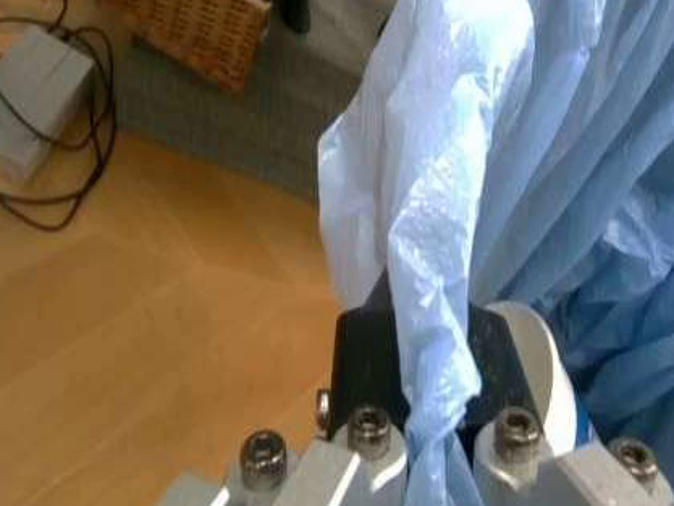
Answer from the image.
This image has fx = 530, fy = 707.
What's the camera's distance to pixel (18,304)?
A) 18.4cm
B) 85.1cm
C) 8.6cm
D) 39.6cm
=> B) 85.1cm
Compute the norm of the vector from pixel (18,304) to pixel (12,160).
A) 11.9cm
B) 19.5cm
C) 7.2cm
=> B) 19.5cm
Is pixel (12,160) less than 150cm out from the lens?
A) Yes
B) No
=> A) Yes
